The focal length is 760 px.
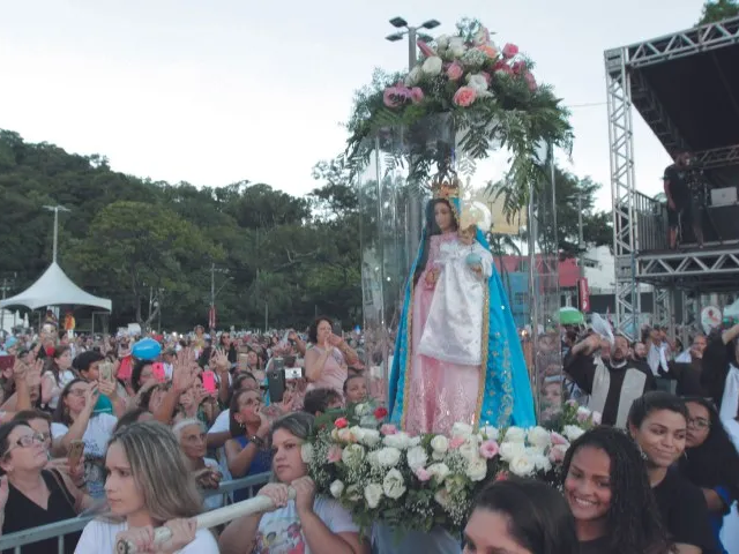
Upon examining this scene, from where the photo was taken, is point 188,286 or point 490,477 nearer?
point 490,477

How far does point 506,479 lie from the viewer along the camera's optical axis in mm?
2096

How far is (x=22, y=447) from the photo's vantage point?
12.4 ft

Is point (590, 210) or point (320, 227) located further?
point (320, 227)

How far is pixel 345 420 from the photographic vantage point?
3.95 meters

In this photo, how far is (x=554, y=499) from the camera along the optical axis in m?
2.01

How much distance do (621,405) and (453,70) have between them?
3316mm

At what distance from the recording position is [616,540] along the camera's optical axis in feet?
8.58

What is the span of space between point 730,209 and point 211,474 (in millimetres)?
14166

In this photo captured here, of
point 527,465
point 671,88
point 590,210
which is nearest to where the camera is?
point 527,465

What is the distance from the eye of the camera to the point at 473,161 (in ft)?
14.9

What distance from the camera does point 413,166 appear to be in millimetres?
4863

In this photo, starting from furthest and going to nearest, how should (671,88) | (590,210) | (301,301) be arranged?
1. (301,301)
2. (590,210)
3. (671,88)

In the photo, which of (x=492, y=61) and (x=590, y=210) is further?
(x=590, y=210)

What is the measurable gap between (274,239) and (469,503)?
5189 cm

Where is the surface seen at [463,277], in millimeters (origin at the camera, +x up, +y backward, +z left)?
(-3, -4342, -536)

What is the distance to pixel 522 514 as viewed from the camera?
1.93 m

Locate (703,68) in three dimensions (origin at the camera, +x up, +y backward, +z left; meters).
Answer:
(3.80, -13.95, -6.09)

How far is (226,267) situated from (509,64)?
5127cm

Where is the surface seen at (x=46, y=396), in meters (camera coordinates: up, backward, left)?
(-1.16, -7.36, 3.13)

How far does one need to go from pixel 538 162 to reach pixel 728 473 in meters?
2.00

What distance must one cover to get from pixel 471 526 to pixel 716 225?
601 inches

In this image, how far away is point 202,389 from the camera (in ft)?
21.1
